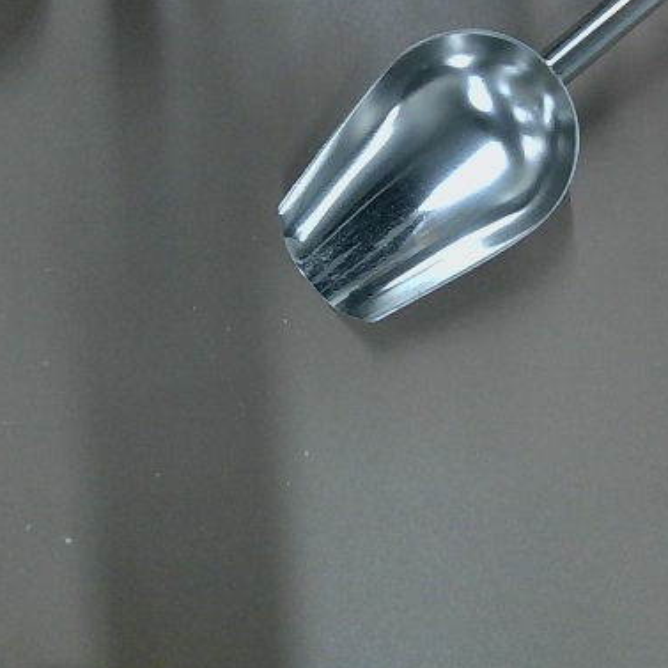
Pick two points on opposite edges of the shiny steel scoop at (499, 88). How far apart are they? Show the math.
Real size: about 8.1 cm
Opposite edges: (445, 34), (575, 164)
Size in the image = sqrt((575 - 445)^2 + (164 - 34)^2) = 184 px
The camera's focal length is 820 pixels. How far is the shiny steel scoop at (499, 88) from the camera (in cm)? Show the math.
Depth = focal length * real size / size in the image = 820 * 8.1 / 184 = 36.1 cm
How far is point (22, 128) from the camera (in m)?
0.39
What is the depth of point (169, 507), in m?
0.38
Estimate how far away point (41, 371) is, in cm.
38.5
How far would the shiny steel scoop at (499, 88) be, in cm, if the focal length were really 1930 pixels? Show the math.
Depth = focal length * real size / size in the image = 1930 * 8.1 / 184 = 85.0 cm
